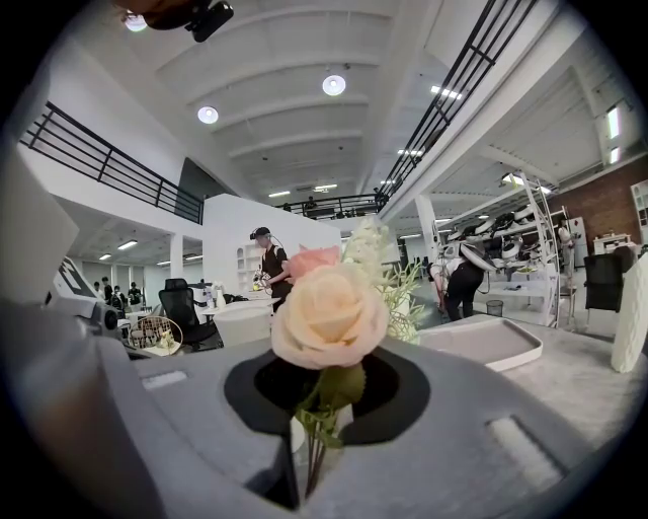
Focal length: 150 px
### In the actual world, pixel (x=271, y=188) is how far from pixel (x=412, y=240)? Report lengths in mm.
7955 millimetres.

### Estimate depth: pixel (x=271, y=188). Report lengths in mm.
7879 millimetres.

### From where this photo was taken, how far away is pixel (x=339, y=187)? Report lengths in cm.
853 centimetres.

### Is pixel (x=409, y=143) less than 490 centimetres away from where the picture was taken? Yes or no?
Yes.

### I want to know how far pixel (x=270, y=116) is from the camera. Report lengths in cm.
400 centimetres.

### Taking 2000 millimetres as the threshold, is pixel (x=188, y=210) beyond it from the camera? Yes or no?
Yes.

